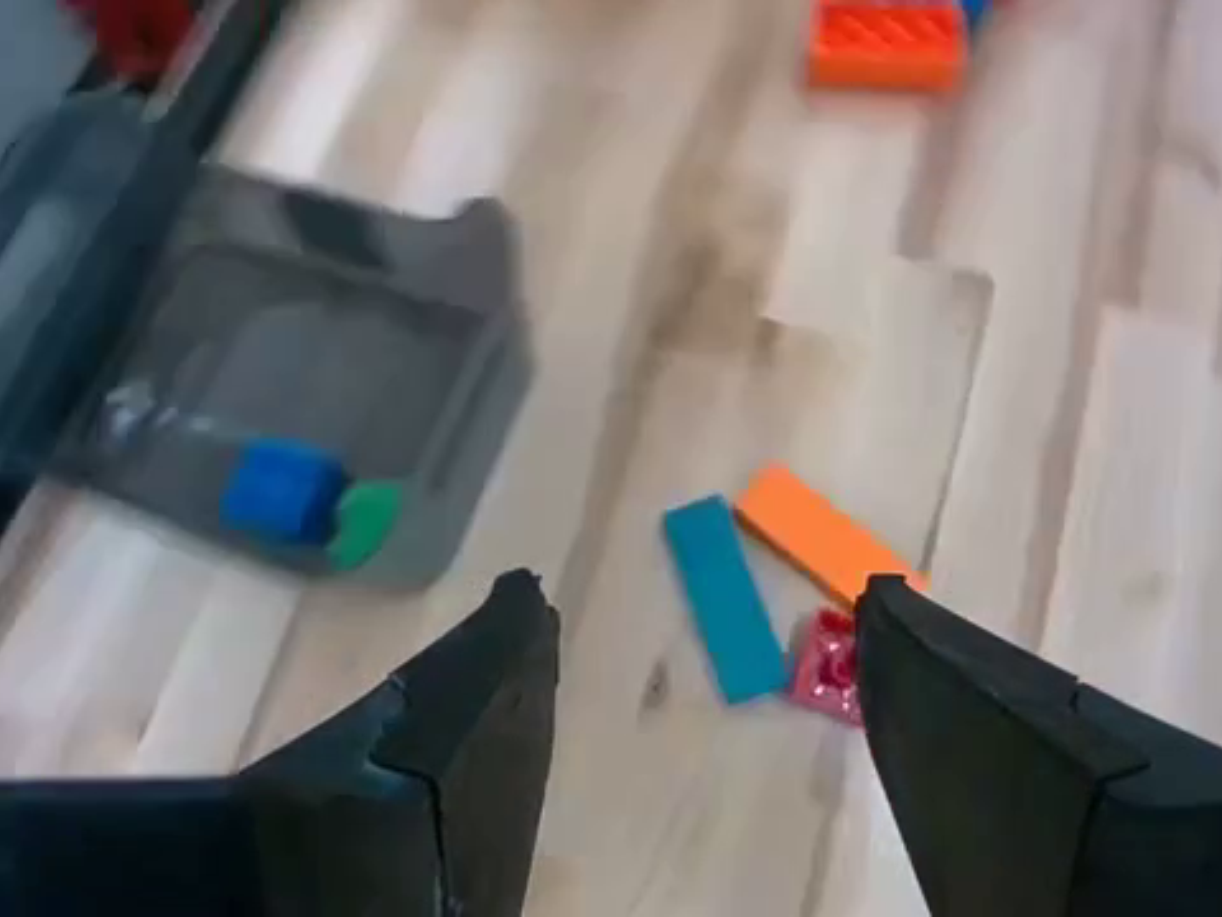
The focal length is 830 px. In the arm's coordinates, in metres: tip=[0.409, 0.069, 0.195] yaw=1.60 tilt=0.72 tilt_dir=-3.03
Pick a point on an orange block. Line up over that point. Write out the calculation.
Orange block: pixel (782, 508)
Spot straight below the gripper: (704, 718)
Gap right in the picture ≈ 0.030 m
Gap up in the picture ≈ 0.073 m
Picture right, in the arm's axes = (cos(yaw), sin(yaw)) = (cos(1.60), sin(1.60)) = (-0.029, 1.000)
Picture up, in the arm's axes = (-sin(yaw), cos(yaw)) = (-1.000, -0.029)
Move = gap right · picture right + gap up · picture up = 0.030 · (-0.029, 1.000) + 0.073 · (-1.000, -0.029) = (-0.074, 0.028) m
Target = tip + move = (0.409, 0.069) + (-0.074, 0.028) = (0.335, 0.097) m
Distance to move = √((-0.074)² + 0.028²) = 0.079 m
Lined up already (within 0.02 m)? 0.079 ≥ 0.02, so no
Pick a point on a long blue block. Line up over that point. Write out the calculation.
Long blue block: pixel (703, 536)
Spot straight below the gripper: (704, 718)
Gap right in the picture ≈ 0.002 m
Gap up in the picture ≈ 0.063 m
Picture right, in the arm's axes = (cos(yaw), sin(yaw)) = (cos(1.60), sin(1.60)) = (-0.029, 1.000)
Picture up, in the arm's axes = (-sin(yaw), cos(yaw)) = (-1.000, -0.029)
Move = gap right · picture right + gap up · picture up = 0.002 · (-0.029, 1.000) + 0.063 · (-1.000, -0.029) = (-0.063, 0.000) m
Target = tip + move = (0.409, 0.069) + (-0.063, 0.000) = (0.346, 0.069) m
Distance to move = √((-0.063)² + 0.000²) = 0.063 m
Lined up already (within 0.02 m)? 0.063 ≥ 0.02, so no
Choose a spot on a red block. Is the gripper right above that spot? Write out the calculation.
Red block: pixel (826, 658)
Spot straight below the gripper: (704, 718)
Gap right in the picture ≈ 0.044 m
Gap up in the picture ≈ 0.020 m
Picture right, in the arm's axes = (cos(yaw), sin(yaw)) = (cos(1.60), sin(1.60)) = (-0.029, 1.000)
Picture up, in the arm's axes = (-sin(yaw), cos(yaw)) = (-1.000, -0.029)
Move = gap right · picture right + gap up · picture up = 0.044 · (-0.029, 1.000) + 0.020 · (-1.000, -0.029) = (-0.021, 0.043) m
Target = tip + move = (0.409, 0.069) + (-0.021, 0.043) = (0.388, 0.112) m
Distance to move = √((-0.021)² + 0.043²) = 0.048 m
Lined up (within 0.02 m)? 0.048 ≥ 0.02, so no
